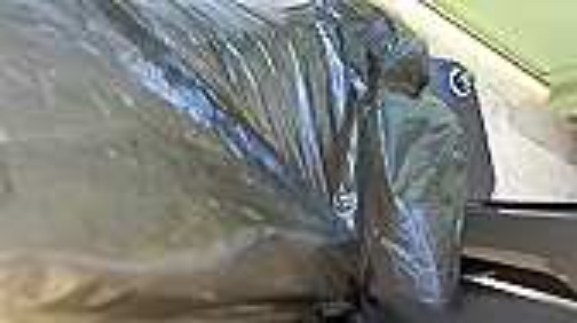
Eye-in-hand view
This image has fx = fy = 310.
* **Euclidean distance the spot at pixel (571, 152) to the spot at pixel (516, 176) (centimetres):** 31.9
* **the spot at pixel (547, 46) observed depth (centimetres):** 109.4
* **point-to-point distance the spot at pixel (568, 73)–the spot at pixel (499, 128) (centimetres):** 34.7
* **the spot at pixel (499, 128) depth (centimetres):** 103.5
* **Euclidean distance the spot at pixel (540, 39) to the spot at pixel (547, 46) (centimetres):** 3.3
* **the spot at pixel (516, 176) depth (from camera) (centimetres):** 103.8
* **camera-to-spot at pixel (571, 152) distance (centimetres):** 115.0
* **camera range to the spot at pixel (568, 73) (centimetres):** 109.0
